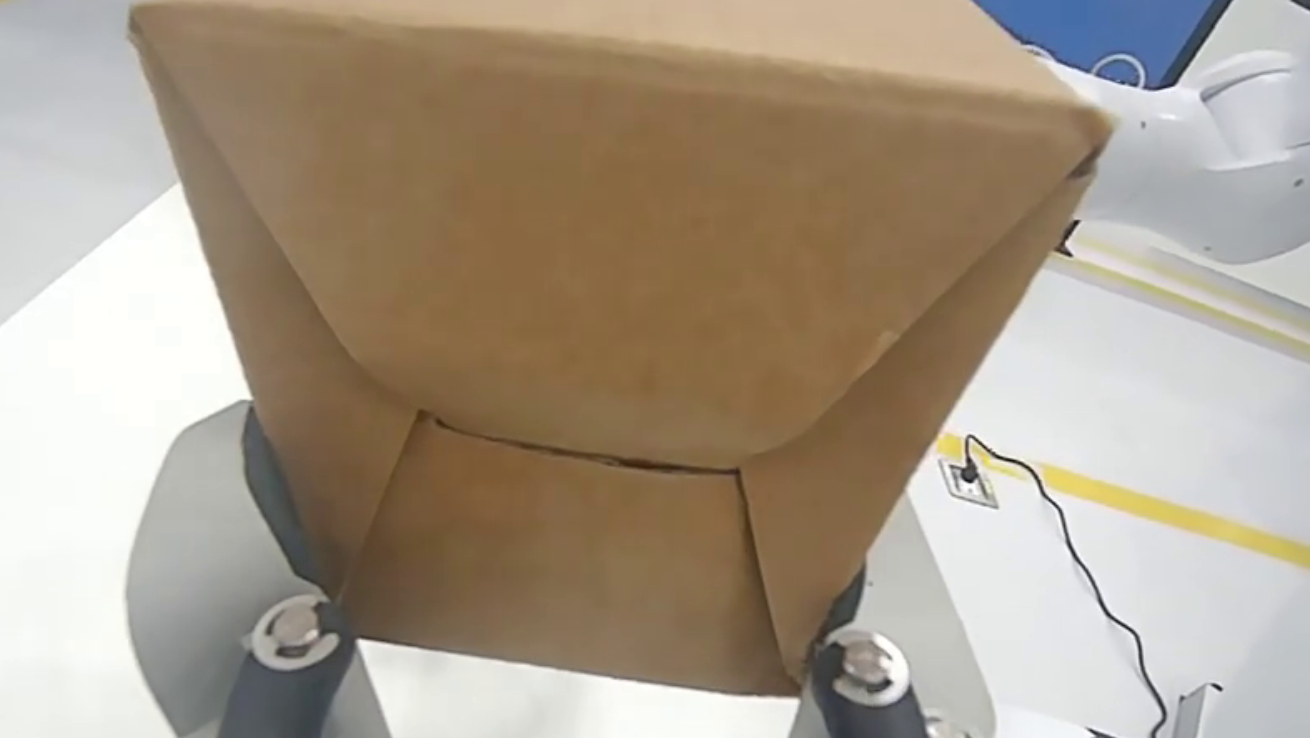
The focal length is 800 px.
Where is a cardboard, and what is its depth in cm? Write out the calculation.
Position in the image: (615, 249)
Opposite edges: (198, 225), (990, 344)
Size in pixels = sqrt((990 - 198)^2 + (344 - 225)^2) = 801 px
True size ≈ 7.9 cm
Distance from the camera = focal length * true size / size in pixels = 800 * 7.9 / 801 = 7.9 cm
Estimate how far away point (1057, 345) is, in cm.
248.8
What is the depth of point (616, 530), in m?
0.101
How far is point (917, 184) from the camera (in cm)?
6.5
